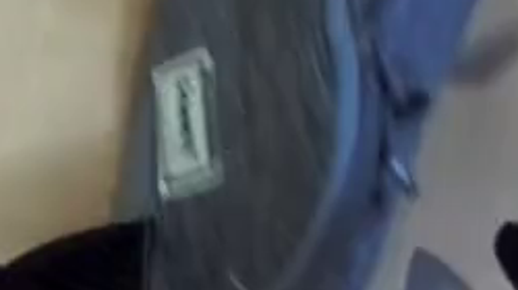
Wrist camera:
### How long is the small white tag at <185, 77>?
close to 3.8 cm

### Any idea how far the bag at <284, 168> is from the small white tag at <185, 77>?
Somewhere around 4.0 cm.

### camera to the bag at <284, 168> distance pls
Depth: 17.3 cm.

